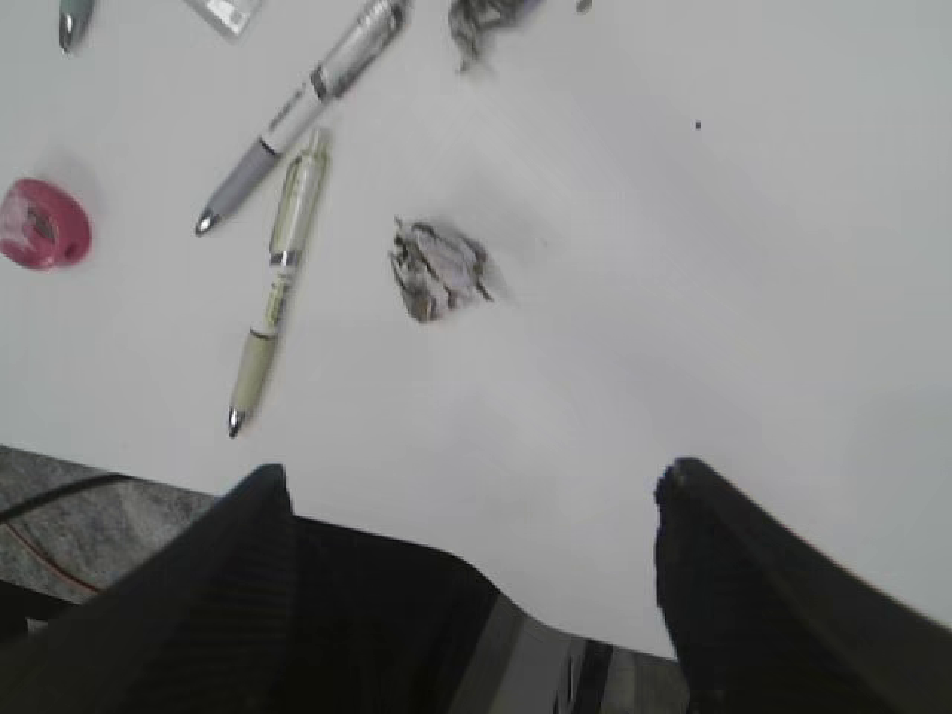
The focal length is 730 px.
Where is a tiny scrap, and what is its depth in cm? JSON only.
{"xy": [438, 264], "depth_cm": 29.0}
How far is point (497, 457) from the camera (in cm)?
32.9
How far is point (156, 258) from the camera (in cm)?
35.2
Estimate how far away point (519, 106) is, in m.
0.299
